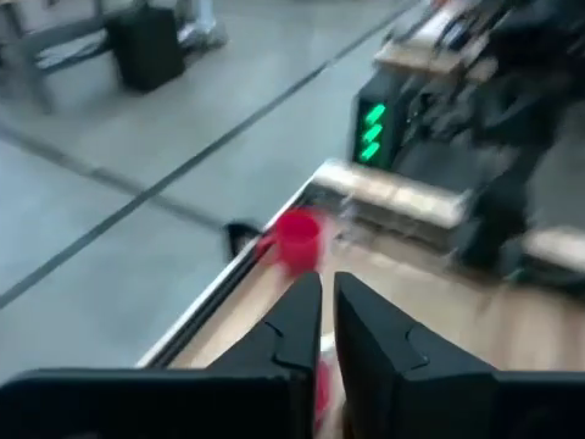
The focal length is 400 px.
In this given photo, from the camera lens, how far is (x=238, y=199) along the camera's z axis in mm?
2319

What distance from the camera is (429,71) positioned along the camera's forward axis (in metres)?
1.597

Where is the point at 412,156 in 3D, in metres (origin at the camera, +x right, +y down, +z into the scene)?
(0.801, -0.418, 2.628)

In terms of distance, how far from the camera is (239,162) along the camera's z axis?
2626 millimetres

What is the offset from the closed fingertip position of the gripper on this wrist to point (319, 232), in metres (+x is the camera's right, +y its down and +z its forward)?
(0.035, 0.002, 0.561)

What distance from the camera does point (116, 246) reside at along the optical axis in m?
2.011

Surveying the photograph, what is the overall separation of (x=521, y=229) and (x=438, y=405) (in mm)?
708

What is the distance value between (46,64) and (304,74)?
85.33 inches

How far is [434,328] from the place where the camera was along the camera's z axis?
2.075ft

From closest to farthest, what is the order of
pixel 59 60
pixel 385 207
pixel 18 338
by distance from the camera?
pixel 385 207 < pixel 18 338 < pixel 59 60

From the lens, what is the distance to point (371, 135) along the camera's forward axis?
239.8cm

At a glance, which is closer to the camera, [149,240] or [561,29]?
[561,29]

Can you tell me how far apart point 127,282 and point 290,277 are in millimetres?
1372

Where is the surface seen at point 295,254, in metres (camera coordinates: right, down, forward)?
(0.005, 0.059, 0.672)

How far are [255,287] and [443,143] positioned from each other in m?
2.432

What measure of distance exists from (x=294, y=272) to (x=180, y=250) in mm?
1398

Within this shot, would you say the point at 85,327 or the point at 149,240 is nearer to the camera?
the point at 85,327

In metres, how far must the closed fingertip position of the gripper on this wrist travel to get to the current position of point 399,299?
0.606

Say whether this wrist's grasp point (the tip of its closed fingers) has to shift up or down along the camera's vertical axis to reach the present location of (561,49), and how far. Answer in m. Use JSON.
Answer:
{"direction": "up", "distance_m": 0.171}

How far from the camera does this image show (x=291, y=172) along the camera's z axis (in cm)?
253.8

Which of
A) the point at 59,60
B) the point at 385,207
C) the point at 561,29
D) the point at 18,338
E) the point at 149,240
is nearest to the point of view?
the point at 561,29

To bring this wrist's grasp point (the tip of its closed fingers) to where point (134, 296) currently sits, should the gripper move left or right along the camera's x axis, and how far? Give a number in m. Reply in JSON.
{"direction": "left", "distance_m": 0.716}

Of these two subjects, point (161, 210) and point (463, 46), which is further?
point (161, 210)

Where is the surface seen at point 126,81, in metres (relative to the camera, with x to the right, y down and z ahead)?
(-1.439, -1.197, 3.425)

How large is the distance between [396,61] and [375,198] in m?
1.020

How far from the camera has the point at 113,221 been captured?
2.161m

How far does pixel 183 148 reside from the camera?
275.5 centimetres
